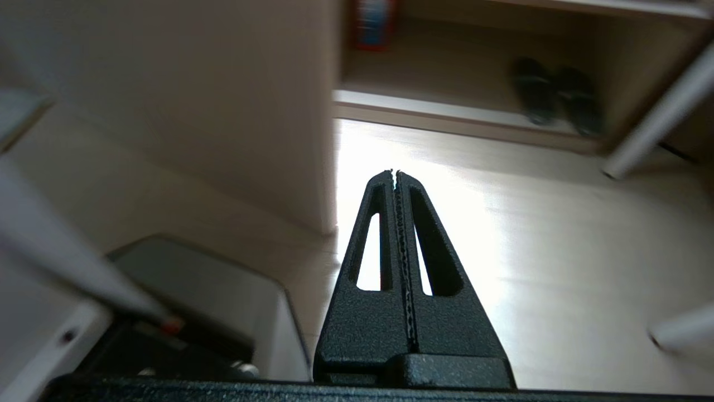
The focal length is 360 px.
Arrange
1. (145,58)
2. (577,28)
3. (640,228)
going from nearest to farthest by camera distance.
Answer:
(145,58) → (640,228) → (577,28)

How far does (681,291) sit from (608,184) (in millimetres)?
314

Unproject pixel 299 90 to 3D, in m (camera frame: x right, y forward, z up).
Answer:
(-0.089, 0.536, 0.167)

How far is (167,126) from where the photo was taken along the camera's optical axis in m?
0.812

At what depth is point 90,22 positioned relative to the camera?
2.097 feet

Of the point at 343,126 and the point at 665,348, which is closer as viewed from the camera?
the point at 665,348

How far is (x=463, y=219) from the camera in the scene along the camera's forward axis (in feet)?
3.176

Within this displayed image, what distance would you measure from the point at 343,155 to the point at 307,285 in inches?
15.92

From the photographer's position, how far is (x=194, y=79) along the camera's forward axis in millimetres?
630

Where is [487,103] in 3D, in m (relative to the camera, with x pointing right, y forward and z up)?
(0.393, 1.107, 0.307)

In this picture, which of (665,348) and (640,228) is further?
(640,228)

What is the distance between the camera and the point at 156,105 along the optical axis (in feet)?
2.502

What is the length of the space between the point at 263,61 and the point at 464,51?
0.904 m

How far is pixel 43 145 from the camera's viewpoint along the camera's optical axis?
1070 mm

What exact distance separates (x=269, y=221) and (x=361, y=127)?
1.367ft

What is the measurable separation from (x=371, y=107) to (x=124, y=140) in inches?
27.66

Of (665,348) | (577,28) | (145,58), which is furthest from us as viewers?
(577,28)

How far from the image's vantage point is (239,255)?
2.881 ft

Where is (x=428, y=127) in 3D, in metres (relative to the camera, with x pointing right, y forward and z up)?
(0.215, 1.123, 0.235)

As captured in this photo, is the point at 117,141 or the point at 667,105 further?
the point at 117,141

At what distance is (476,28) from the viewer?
49.91 inches

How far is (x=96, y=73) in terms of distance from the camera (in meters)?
0.776
